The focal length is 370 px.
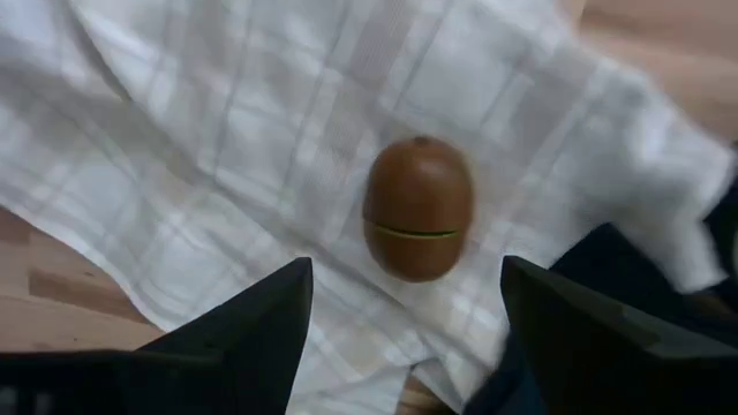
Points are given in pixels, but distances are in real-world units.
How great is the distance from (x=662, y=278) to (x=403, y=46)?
0.15 m

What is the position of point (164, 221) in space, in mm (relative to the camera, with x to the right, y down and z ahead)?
(-124, 8, 217)

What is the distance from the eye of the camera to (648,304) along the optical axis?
0.16m

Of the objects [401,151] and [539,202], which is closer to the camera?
[401,151]

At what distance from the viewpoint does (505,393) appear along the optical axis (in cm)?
18.5

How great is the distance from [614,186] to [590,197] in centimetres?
1.1

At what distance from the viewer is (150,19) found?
176 mm

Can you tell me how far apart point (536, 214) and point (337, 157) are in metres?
0.10

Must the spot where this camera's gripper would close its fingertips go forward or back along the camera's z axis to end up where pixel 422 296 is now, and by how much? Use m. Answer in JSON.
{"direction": "forward", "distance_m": 0.089}

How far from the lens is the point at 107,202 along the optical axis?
0.22 metres

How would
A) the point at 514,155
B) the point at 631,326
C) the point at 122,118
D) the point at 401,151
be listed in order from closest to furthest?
the point at 631,326, the point at 401,151, the point at 514,155, the point at 122,118

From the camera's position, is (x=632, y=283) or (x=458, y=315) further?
(x=458, y=315)

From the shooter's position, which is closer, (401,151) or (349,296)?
(401,151)

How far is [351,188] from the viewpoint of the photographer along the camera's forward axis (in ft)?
0.64

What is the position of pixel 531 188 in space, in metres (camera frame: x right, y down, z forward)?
(0.077, -0.010, 0.184)

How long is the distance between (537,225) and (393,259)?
78 mm

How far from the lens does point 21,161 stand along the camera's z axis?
0.670 feet

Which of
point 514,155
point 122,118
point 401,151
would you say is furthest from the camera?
point 122,118

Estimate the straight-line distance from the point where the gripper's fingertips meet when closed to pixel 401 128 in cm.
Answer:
9.6

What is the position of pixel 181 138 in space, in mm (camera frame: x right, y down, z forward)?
(-102, -36, 195)

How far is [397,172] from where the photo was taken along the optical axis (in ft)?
0.51

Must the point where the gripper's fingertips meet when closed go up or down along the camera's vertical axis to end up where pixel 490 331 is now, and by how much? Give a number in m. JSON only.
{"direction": "down", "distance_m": 0.045}

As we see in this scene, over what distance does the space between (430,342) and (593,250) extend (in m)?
0.10

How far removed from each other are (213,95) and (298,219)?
7.6cm

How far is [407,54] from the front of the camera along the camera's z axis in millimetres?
171

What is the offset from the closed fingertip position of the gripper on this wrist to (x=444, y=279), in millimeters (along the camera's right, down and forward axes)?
(26, 19, 87)

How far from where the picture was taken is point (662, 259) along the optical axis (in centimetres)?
15.2
